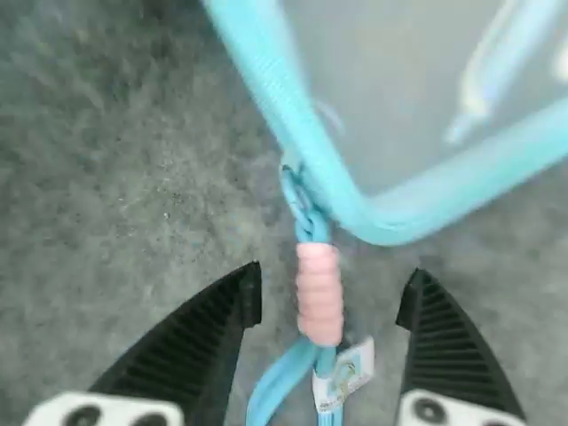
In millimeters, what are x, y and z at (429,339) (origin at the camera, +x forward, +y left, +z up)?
(97, -33, -31)

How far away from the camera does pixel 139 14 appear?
133 mm

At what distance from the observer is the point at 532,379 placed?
0.579 ft

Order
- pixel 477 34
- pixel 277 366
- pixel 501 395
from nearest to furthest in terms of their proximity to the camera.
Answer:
pixel 501 395, pixel 477 34, pixel 277 366

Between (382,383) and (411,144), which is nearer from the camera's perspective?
(411,144)

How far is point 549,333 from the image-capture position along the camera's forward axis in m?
0.171

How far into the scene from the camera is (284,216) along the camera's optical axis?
152 millimetres

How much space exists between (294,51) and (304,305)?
3.53 inches

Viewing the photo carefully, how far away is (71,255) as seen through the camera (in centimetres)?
15.3

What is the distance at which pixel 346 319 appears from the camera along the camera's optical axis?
6.47 inches

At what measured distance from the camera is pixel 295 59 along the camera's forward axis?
13.7 centimetres

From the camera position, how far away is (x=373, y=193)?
0.151m

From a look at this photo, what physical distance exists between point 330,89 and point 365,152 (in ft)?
0.084

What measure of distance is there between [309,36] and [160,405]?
0.117 metres

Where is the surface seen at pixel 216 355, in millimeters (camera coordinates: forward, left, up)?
(94, 18, -33)

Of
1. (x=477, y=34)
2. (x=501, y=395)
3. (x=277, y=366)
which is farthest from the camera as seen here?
(x=277, y=366)

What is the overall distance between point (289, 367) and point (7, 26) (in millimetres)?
159

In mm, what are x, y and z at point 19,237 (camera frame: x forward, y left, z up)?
(150, 102, -9)

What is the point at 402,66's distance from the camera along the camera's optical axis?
0.458 feet

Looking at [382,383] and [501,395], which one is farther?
[382,383]

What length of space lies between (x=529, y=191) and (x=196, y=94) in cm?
12.9

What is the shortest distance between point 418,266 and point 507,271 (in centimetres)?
3.7
